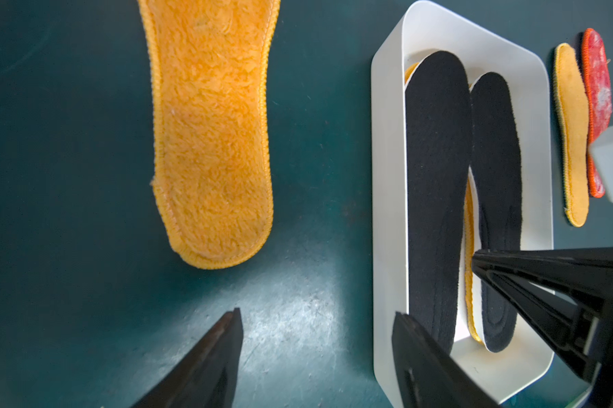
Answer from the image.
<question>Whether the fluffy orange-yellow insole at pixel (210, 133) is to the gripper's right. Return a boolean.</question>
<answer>False</answer>
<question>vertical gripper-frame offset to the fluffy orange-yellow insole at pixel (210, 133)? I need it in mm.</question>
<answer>up 62</answer>
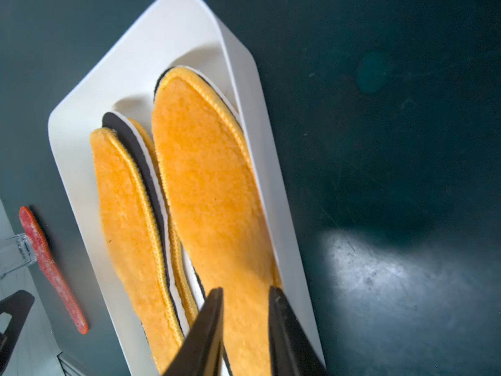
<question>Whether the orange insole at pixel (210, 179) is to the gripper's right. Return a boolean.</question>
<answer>False</answer>
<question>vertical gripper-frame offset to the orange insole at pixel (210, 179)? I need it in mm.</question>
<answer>up 43</answer>
